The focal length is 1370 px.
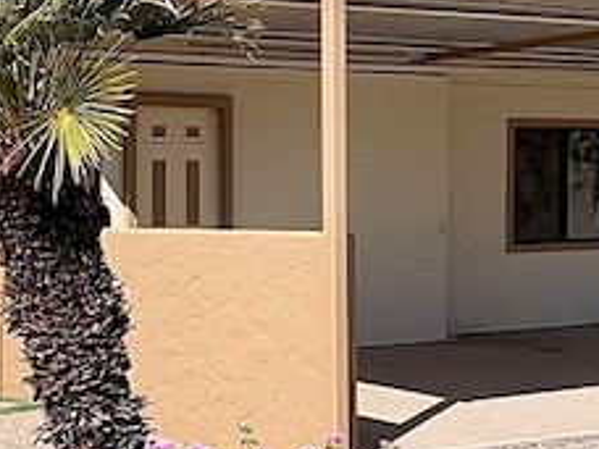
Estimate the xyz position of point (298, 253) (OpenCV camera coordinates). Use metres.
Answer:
(-0.01, 0.16, 7.72)

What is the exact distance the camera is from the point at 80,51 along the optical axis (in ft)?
22.8

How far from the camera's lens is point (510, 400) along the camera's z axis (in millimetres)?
10034

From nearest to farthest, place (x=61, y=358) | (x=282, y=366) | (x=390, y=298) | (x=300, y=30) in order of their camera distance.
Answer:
(x=61, y=358) < (x=282, y=366) < (x=300, y=30) < (x=390, y=298)

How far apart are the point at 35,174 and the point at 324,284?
5.96 ft

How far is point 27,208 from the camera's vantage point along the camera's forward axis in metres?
6.57

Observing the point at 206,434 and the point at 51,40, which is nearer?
the point at 51,40

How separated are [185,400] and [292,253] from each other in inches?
57.8

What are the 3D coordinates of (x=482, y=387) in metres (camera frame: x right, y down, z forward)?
(1.39, 1.25, 10.65)

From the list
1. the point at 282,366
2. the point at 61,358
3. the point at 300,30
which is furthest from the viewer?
the point at 300,30

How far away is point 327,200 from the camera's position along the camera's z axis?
7482 mm

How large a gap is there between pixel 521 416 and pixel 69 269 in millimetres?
3933

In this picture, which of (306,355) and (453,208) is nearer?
(306,355)

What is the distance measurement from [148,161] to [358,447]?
13.4ft

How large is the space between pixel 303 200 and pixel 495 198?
104 inches

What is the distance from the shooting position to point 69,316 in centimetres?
664

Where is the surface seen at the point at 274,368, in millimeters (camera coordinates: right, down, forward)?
(-146, 836, 7901)

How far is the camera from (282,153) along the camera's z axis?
12.3 m

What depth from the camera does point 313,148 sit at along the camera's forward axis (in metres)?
12.5

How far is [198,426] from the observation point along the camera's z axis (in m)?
8.53

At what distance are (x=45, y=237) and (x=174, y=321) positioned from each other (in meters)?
2.23

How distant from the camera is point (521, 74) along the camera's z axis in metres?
14.3

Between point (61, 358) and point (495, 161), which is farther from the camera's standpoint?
point (495, 161)
